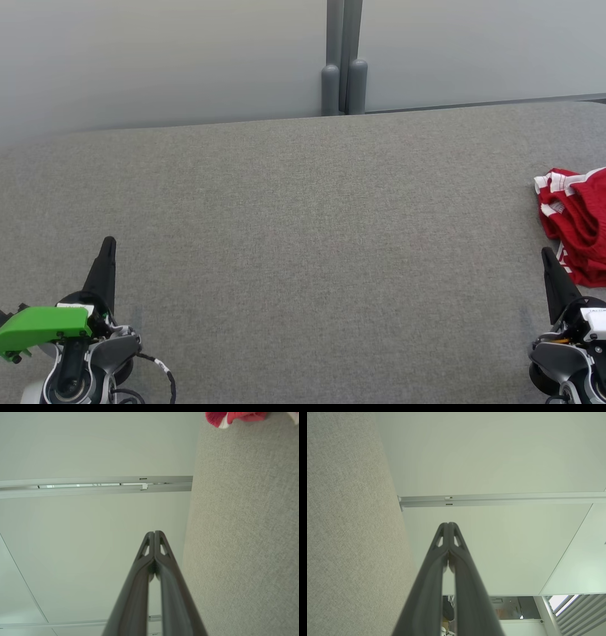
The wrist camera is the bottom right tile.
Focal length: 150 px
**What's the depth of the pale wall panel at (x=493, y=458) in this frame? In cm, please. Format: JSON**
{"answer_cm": 61.5}

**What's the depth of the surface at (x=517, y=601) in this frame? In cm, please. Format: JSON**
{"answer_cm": 369.1}

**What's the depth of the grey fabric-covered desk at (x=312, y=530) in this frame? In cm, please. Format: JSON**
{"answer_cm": 13.4}

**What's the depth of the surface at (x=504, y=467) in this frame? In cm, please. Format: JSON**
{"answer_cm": 63.7}

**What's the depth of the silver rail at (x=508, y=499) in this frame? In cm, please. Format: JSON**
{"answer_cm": 73.1}

